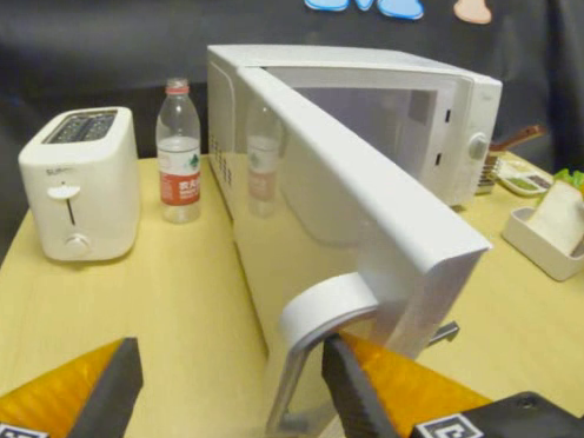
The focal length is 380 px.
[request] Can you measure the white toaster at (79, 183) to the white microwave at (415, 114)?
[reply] ~54.1 cm
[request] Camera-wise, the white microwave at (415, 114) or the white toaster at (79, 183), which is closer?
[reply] the white toaster
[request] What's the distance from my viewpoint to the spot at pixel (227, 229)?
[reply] ~55.6 cm
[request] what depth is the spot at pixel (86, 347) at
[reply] ~32.5 cm
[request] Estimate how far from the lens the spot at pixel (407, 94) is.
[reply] ~61.6 cm
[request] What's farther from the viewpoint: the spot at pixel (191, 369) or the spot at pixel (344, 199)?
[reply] the spot at pixel (191, 369)
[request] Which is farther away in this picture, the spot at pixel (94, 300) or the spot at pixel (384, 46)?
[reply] the spot at pixel (384, 46)
